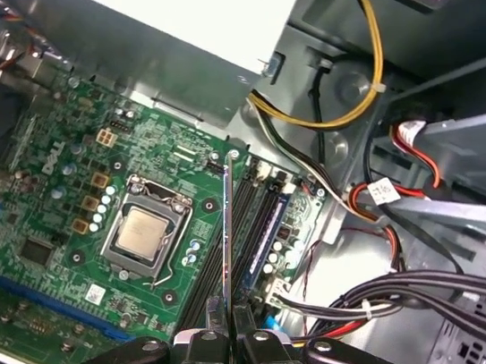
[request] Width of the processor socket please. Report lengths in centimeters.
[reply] 4.9
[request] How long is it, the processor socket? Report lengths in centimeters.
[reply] 7.1
